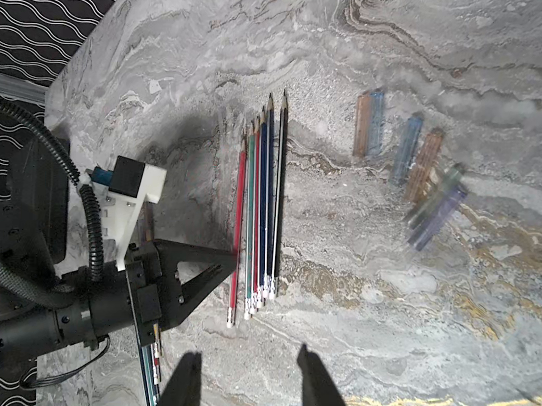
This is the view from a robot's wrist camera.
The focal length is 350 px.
Is the gripper pointing at the red pencil seen at x=241, y=181 tightly enough, meaning within 5 centimetres?
Answer: Nope.
How far forward is the red pencil seen at x=241, y=181, measured from the fingertips along where the gripper points? A rough figure will do. Answer in a sentence.
Answer: Only counting the approach direction, the red pencil seen at x=241, y=181 is forward of the fingertip plane by 27 centimetres.
